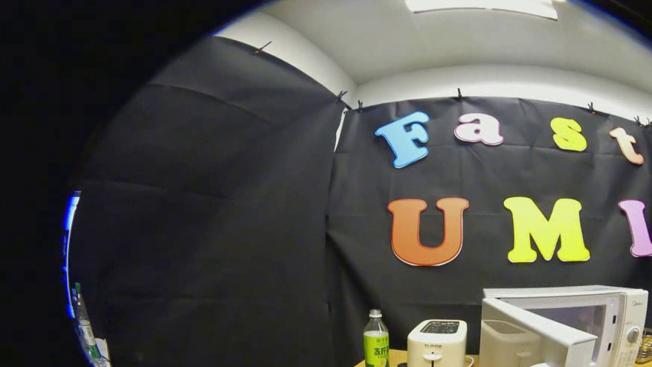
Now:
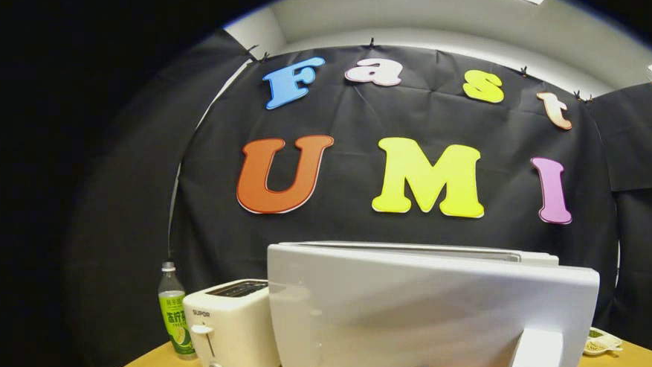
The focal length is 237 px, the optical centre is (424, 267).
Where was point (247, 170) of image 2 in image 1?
[397, 228]
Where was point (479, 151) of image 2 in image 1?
[579, 202]
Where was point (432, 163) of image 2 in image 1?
[547, 218]
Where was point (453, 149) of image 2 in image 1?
[561, 203]
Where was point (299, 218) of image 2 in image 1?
[450, 268]
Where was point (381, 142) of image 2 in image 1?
[506, 202]
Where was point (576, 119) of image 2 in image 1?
[645, 150]
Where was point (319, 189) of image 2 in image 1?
[465, 245]
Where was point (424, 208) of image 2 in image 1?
[546, 256]
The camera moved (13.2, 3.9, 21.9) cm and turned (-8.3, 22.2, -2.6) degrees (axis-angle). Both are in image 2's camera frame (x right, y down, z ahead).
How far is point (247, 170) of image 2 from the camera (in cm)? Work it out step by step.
Same point in image 1: (397, 228)
Lens distortion: too large to triangulate
Depth by eye ≈ 51.7 cm
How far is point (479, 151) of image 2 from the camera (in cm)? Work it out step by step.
Same point in image 1: (579, 202)
Lens distortion: too large to triangulate
Depth by eye ≈ 71.4 cm
